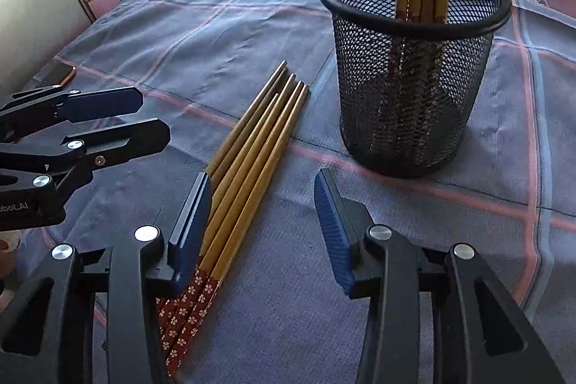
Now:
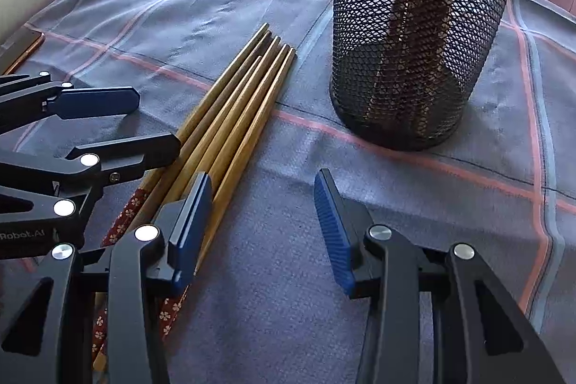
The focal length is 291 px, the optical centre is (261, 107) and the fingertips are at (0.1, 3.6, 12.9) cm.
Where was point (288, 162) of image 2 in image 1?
[301, 191]
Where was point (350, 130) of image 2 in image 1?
[356, 161]
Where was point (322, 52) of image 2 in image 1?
[334, 87]
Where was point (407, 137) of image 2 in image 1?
[407, 166]
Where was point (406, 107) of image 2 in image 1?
[405, 140]
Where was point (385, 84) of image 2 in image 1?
[385, 121]
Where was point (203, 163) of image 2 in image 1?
[228, 195]
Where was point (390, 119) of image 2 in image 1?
[392, 150]
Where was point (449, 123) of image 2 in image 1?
[446, 152]
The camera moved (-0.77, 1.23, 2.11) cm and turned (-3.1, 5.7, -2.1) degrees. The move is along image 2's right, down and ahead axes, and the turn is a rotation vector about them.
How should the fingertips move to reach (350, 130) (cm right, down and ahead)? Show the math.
Match in image 1: (356, 161)
Lens distortion: too large to triangulate
Estimated depth ≈ 14.4 cm
Right of the camera = (x − centre x) × depth ÷ focal length = (350 − 261) × 14.4 ÷ 291 = 4.4 cm
Down from the camera = (y − centre y) × depth ÷ focal length = (130 − 107) × 14.4 ÷ 291 = 1.1 cm
Offset = (right, down, depth) − fingertips = (4.4, 1.1, 14.4) − (0.1, 3.6, 12.9) = (4.3, -2.5, 1.5) cm
Between the fingers? no
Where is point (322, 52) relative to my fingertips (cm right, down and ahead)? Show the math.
Match in image 1: (334, 87)
Lens distortion: small
Without the rotation = (334, 87) rotated by (3.1, -5.7, 2.1) degrees = (305, 74)
Parallax in y = 74 − 52 = 22 px
Pixels from centre = 74 − 107 = -33 px
Depth = (focal length × move down − pixels from centre × move ahead) ÷ parallax = (291 × 1.23 − (-33) × 2.11) ÷ 22 = (357.93 − (-69.63)) ÷ 22 = 427.56 ÷ 22 = 19.4 cm
Right of the camera ≈ 4.2 cm
Down from the camera ≈ -3.8 cm
Offset = (right, down, depth) − fingertips = (4.2, -3.8, 19.4) − (0.1, 3.6, 12.9) = (4.1, -7.4, 6.5) cm
Between the fingers? no
